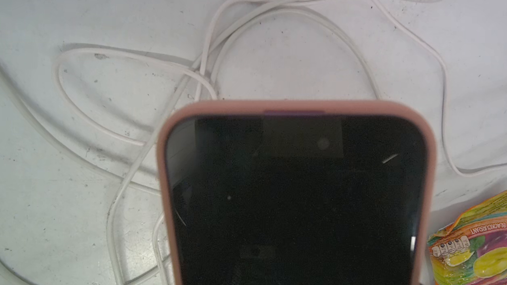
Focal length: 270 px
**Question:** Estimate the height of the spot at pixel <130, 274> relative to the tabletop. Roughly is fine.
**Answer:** 0 centimeters

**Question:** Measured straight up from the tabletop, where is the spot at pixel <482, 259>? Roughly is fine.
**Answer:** 3 centimeters

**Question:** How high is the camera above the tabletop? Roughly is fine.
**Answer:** 24 centimeters

